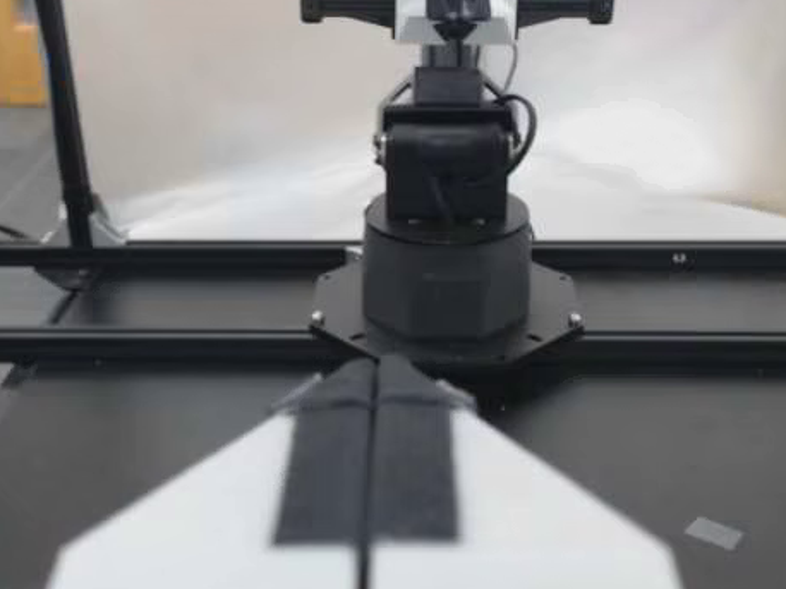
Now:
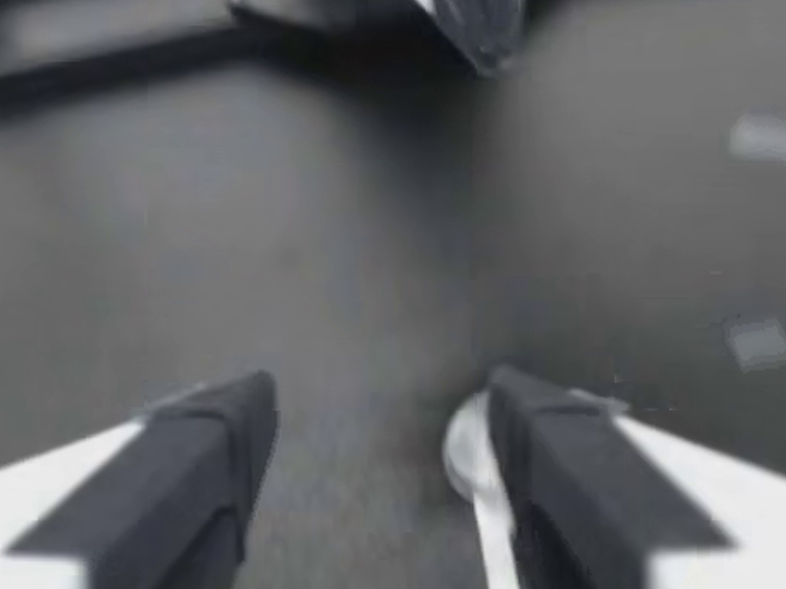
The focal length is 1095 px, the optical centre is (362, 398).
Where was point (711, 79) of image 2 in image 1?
[677, 468]
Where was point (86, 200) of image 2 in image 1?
[168, 454]
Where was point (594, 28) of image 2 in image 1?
[594, 407]
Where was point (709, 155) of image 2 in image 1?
[667, 528]
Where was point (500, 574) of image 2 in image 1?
out of view
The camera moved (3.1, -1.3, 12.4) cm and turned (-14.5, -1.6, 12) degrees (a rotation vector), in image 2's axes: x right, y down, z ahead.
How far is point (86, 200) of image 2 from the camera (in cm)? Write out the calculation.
Same point in image 1: (168, 454)
Lens distortion: small
Without the rotation = (168, 454) rotated by (14.5, 1.6, -12) degrees = (183, 213)
Parallax in x = 183 - 86 = 97 px
Pixels from centre = 183 - 362 = -179 px
Depth = (focal length * move right - pixels from centre * move ahead) / parallax = (1095 * 3.1 - (-179) * 12.4) / 97 = (3394.5 - (-2219.6)) / 97 = 5614.1 / 97 = 57.9 cm
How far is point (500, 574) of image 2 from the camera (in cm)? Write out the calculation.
Same point in image 1: out of view, so can't triangulate
Depth by eye ~ 35.1 cm
